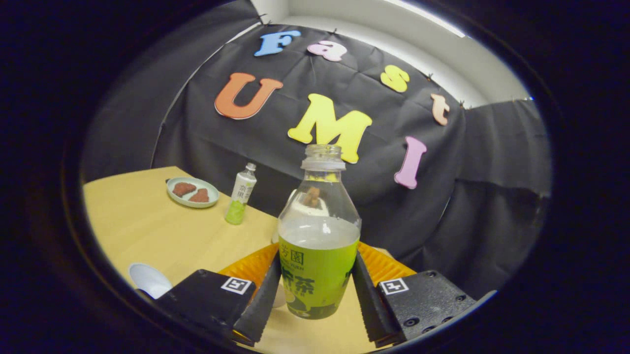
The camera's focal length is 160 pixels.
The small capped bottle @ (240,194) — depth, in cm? 43.9
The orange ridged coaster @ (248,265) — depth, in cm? 9.4
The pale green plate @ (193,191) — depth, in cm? 47.0
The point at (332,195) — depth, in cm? 10.6
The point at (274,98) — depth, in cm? 63.3
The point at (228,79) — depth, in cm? 56.9
